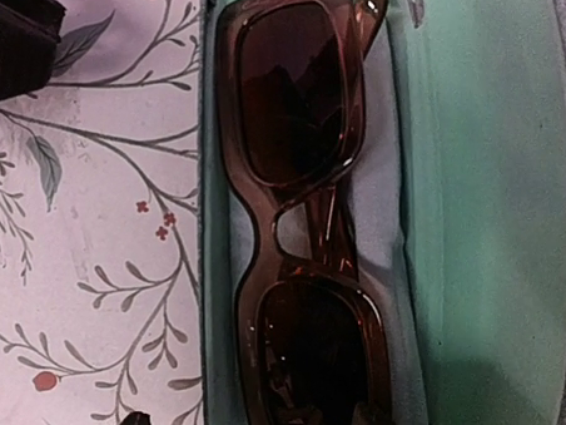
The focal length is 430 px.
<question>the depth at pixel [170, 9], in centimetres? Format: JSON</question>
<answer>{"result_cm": 13.3}</answer>
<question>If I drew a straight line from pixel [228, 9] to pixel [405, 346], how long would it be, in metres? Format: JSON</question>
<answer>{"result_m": 0.108}</answer>
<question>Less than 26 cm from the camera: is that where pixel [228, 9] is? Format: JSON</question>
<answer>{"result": true}</answer>
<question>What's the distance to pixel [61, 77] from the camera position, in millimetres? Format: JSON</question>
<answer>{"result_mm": 130}</answer>
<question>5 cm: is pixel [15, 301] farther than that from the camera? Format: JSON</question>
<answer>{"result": true}</answer>
